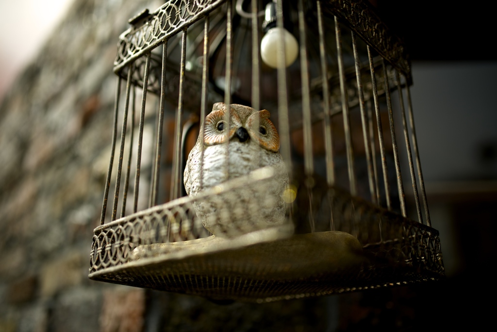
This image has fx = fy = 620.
Q: How far from the white light bulb @ (273, 47) is the cage base platform @ (255, 269)? Use a full sentence.
A: The Euclidean distance from the cage base platform @ (255, 269) to the white light bulb @ (273, 47) measures 0.311 m.
Q: The owl figurine is how far from the camera? Use a full sentence.
A: The owl figurine lies at roughly 0.626 m from the camera.
Q: Would the white light bulb be more than 1.3 m from the camera in this shot? True or false?
A: false
Q: Figure out whether the surface at (242, 171) or the surface at (444, 4) is nearer the camera. Use a full sentence.
A: In the comparison between the surface at (444, 4) and the surface at (242, 171), the closer to the camera is the surface at (242, 171).
Q: What's the depth to the cage base platform? Use a full sentence.
A: The distance from the camera to the cage base platform comes out to 0.599 m.
